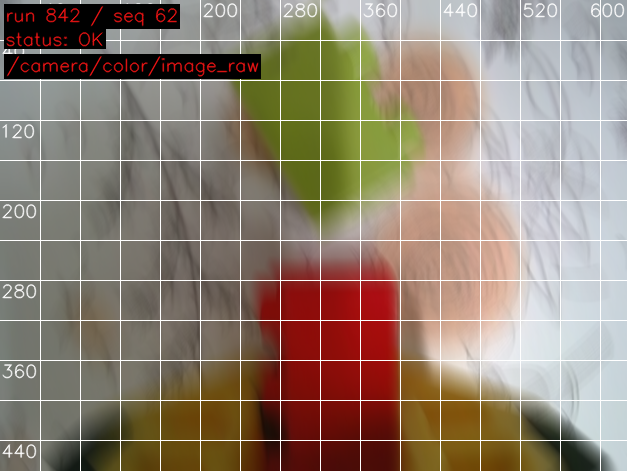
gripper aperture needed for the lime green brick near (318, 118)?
Best guess: 19 millimetres.
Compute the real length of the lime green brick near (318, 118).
31 millimetres or so.
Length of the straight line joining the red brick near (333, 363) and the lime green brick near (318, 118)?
Somewhere around 41 millimetres.
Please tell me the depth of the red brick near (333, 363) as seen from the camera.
65 millimetres.
